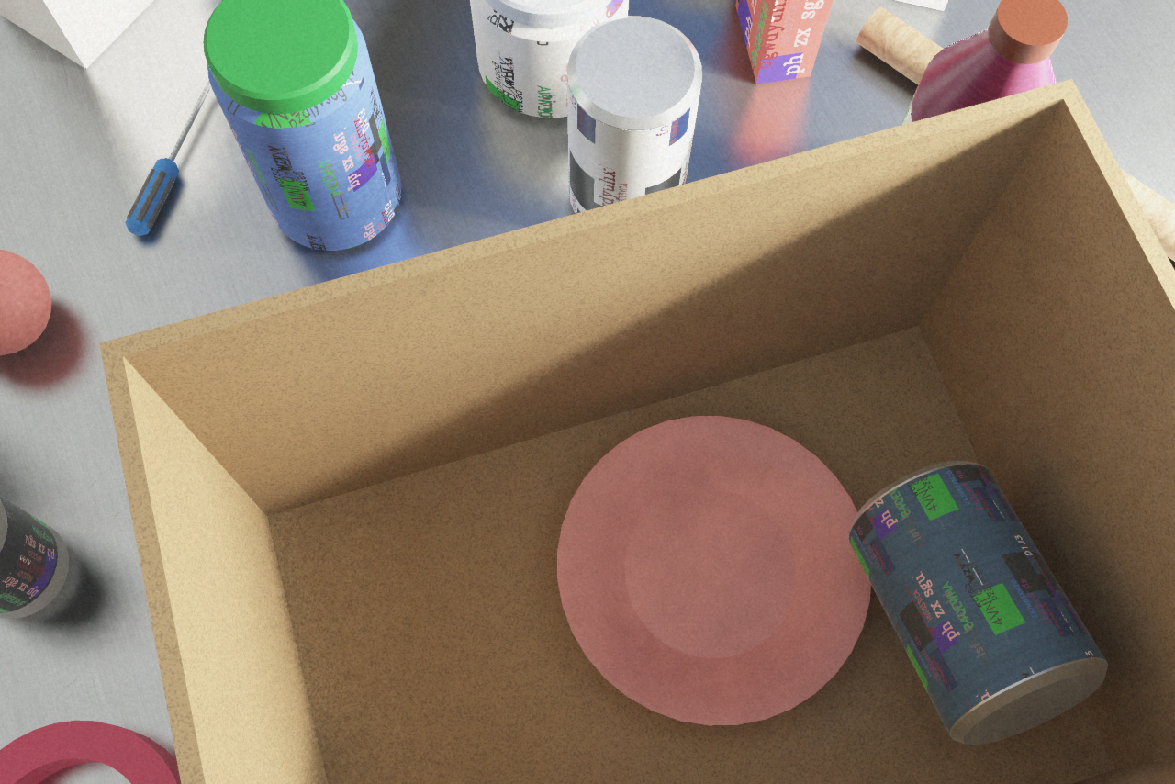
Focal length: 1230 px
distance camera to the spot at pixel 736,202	47.3cm
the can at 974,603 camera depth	52.7cm
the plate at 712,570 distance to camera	62.7cm
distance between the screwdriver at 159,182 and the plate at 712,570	37.7cm
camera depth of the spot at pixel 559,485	64.6cm
